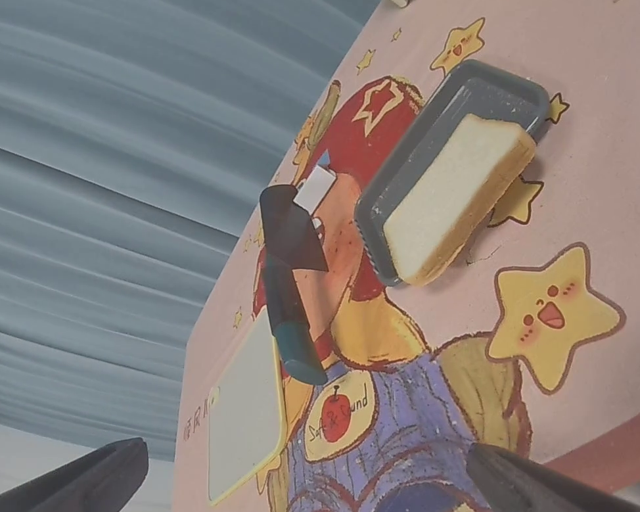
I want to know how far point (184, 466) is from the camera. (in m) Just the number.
0.580
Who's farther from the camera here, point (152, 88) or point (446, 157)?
point (152, 88)
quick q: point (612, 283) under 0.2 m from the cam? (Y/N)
Y
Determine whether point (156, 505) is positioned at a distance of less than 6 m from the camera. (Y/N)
Y
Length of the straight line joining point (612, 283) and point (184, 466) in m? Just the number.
0.733
